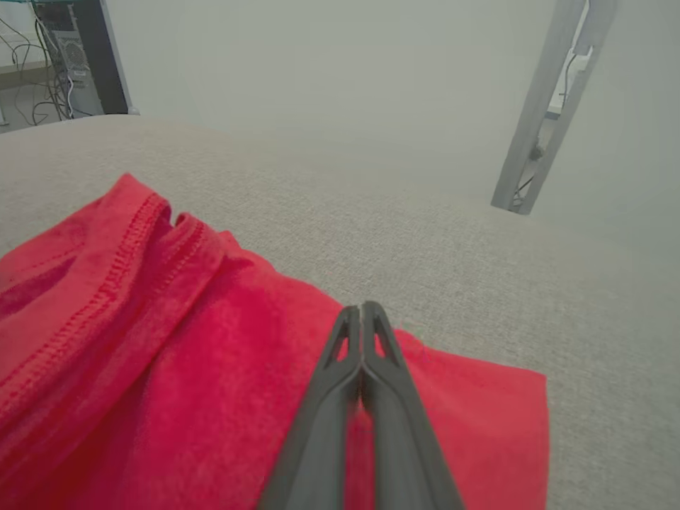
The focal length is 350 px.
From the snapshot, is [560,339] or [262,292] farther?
[560,339]

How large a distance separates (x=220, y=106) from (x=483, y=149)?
1.953 feet

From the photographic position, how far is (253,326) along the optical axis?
13.0 cm

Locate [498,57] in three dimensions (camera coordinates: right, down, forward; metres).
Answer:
(0.235, -0.294, 0.507)

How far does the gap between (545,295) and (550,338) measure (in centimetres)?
4.2

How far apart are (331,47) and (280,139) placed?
228 mm

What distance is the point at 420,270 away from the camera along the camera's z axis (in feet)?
0.775

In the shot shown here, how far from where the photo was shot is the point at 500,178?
0.595 metres

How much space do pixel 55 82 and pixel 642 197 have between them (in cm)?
173.0

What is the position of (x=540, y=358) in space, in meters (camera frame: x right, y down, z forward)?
(0.105, 0.055, 0.179)

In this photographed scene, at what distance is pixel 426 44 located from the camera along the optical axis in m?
0.545

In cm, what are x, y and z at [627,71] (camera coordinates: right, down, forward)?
(38.3, -24.6, 44.0)

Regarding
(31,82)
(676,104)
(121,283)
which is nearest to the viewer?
(121,283)

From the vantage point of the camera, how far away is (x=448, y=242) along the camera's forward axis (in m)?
0.270

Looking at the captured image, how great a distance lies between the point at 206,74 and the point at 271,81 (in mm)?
184

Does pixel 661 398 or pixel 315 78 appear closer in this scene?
pixel 661 398

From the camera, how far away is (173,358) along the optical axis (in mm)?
119

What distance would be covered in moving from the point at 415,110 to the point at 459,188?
0.523ft

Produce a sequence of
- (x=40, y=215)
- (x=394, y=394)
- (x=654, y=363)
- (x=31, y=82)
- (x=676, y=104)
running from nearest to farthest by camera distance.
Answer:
1. (x=394, y=394)
2. (x=654, y=363)
3. (x=40, y=215)
4. (x=676, y=104)
5. (x=31, y=82)

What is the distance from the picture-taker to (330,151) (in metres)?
0.733

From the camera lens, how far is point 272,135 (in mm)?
786

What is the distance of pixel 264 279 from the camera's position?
151 mm

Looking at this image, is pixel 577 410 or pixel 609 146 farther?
pixel 609 146
